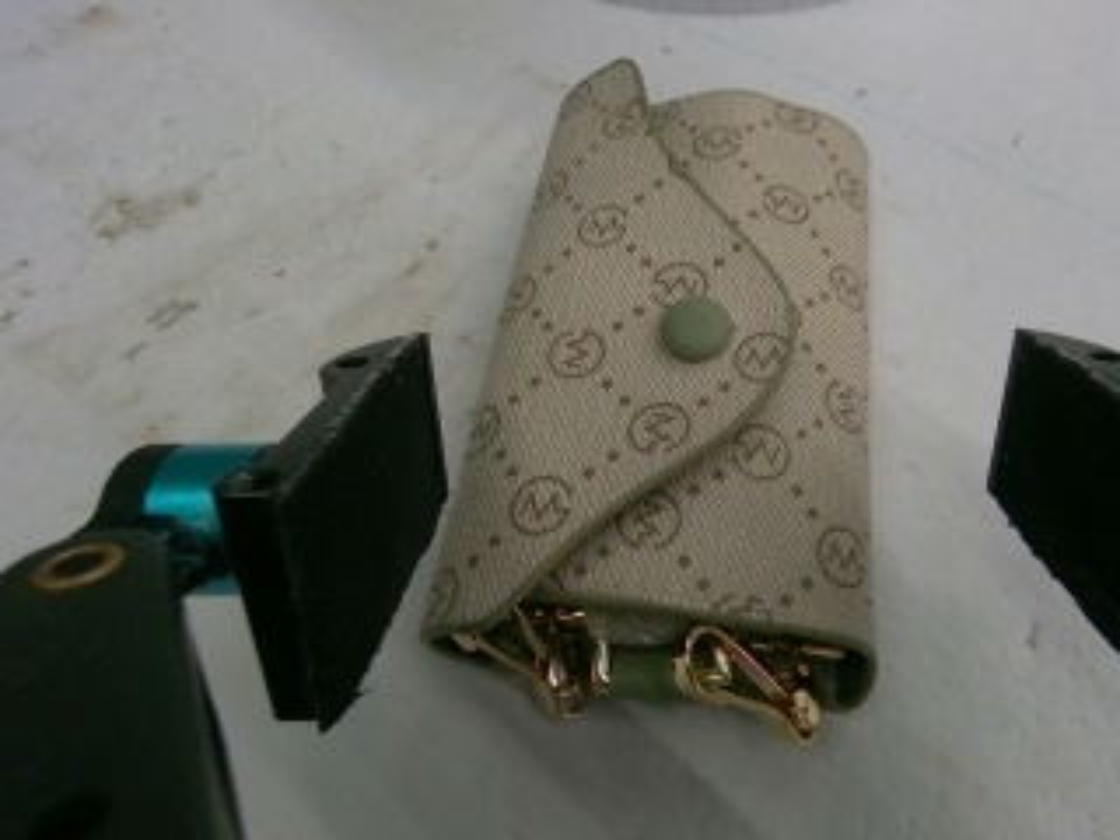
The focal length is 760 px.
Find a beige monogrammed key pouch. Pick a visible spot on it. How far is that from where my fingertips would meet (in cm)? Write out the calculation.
Where the fingertips would meet: at (716, 463), depth ≈ 11.2 cm
Beige monogrammed key pouch: at (656, 568), depth ≈ 9.7 cm
Ahead = object depth - fingertip depth = 9.7 - 11.2 = -1.5 cm
Right of the fingertips ≈ -0.9 cm
Down from the fingertips ≈ 1.2 cm
Straight-line distance = √(ahead² + right² + down²) = √((-1.5)² + (-0.9)² + 1.2²) = 2.1 cm
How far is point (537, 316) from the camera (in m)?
0.12
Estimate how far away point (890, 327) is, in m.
0.15
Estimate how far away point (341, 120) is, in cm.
17.1
